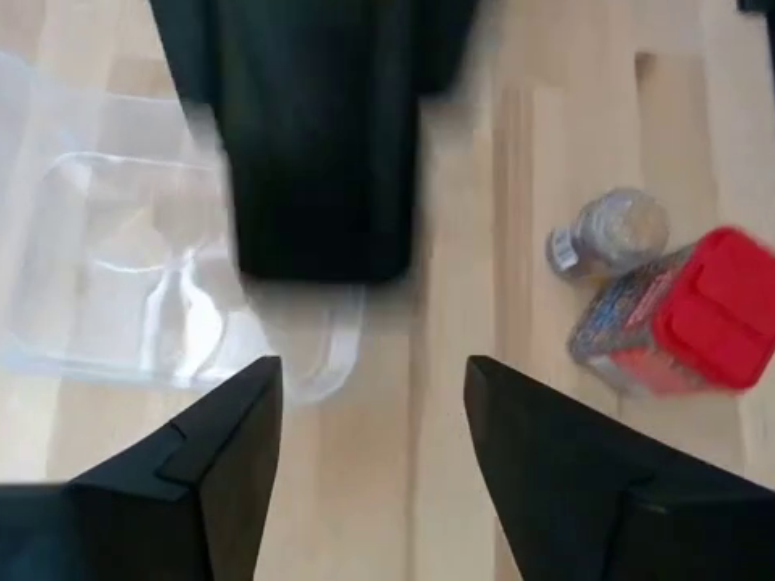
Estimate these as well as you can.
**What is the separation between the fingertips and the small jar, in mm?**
199 mm.

